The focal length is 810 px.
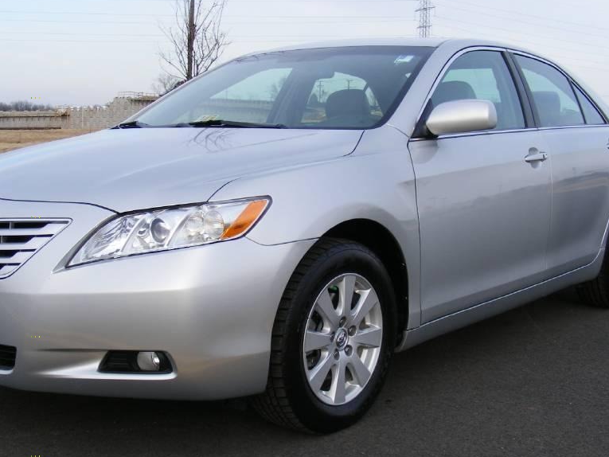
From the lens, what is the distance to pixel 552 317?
526 cm

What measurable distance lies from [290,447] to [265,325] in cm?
56

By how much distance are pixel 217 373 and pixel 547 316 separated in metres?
3.13

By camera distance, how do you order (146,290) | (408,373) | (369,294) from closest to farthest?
(146,290) < (369,294) < (408,373)

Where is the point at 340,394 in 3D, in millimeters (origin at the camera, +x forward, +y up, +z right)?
(3209, -655, 141)

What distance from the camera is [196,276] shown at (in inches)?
105

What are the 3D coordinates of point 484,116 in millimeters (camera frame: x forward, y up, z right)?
(3582, 487, 783)

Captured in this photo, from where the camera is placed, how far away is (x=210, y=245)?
272 cm

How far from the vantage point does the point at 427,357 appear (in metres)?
4.34

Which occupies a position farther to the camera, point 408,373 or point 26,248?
point 408,373

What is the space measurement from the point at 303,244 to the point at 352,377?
0.69m

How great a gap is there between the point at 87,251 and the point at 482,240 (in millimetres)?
1946

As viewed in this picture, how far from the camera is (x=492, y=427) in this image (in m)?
3.34

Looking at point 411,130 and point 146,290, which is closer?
point 146,290

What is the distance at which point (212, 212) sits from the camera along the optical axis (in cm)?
279

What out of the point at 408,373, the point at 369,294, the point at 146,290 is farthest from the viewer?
the point at 408,373

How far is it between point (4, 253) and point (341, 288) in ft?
4.11

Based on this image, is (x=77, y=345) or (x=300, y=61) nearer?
(x=77, y=345)

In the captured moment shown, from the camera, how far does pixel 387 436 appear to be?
3223mm

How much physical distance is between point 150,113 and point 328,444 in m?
2.21

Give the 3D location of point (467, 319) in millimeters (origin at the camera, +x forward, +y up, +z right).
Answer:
(3929, -438, 783)

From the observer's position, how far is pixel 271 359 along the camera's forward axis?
2917 millimetres

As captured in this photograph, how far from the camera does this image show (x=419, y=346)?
4550 millimetres
